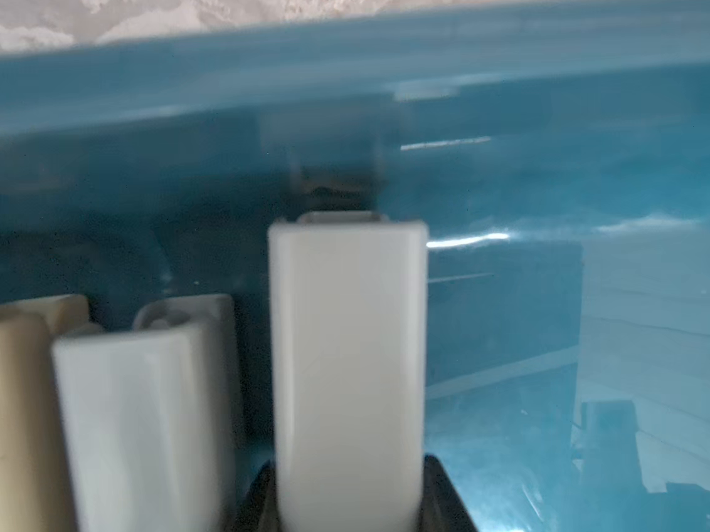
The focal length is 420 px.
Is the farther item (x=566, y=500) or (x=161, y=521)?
(x=566, y=500)

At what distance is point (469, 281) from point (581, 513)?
0.221 feet

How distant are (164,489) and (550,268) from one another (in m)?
0.095

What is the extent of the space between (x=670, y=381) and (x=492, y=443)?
0.049m

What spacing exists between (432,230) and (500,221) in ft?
0.057

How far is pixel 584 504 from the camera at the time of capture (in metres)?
0.118

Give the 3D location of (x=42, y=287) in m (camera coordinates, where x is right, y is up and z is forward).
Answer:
(-0.078, -0.005, 0.105)

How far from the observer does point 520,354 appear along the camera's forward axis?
111mm

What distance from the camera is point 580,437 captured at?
0.115 meters

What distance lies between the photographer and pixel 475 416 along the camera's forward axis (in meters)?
0.113

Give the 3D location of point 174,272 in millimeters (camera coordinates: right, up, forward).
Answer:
(-45, -1, 106)

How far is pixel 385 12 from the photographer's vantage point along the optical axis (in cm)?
10.3

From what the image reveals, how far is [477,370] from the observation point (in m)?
0.111

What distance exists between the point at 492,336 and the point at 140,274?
0.296ft

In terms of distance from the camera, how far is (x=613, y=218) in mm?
106

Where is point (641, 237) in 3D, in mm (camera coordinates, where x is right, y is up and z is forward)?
(72, 7, 107)

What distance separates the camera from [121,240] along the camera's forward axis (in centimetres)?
10.4

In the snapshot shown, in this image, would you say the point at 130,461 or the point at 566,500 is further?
the point at 566,500

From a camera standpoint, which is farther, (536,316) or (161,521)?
(536,316)

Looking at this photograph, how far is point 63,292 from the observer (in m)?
0.105
